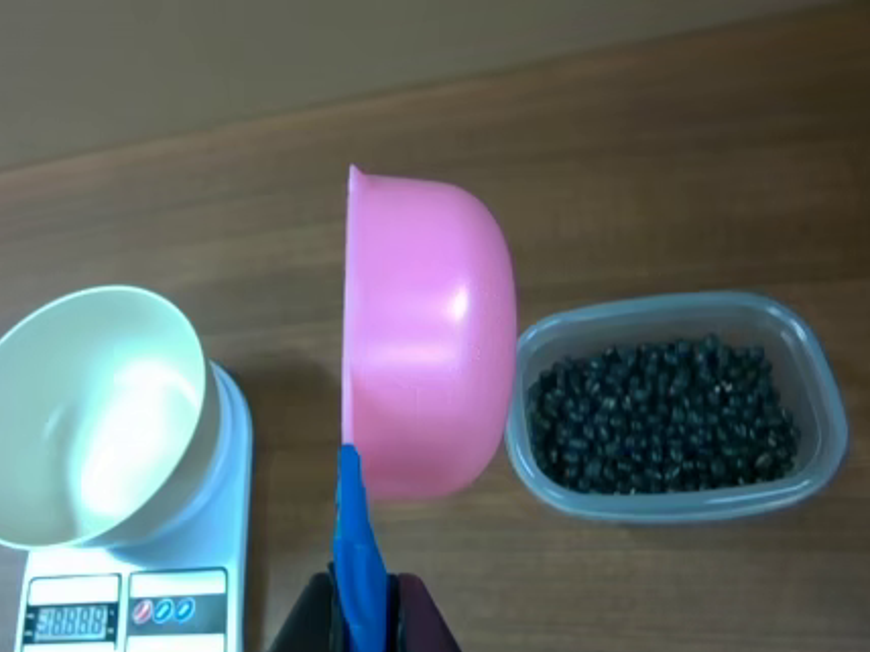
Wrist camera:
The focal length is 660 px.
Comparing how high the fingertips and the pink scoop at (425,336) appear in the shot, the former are lower.
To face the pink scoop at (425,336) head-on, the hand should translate 0.01 metres right and 0.03 metres up.
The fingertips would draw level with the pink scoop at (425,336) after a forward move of 0.03 metres.
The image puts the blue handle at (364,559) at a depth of 0.08 metres.
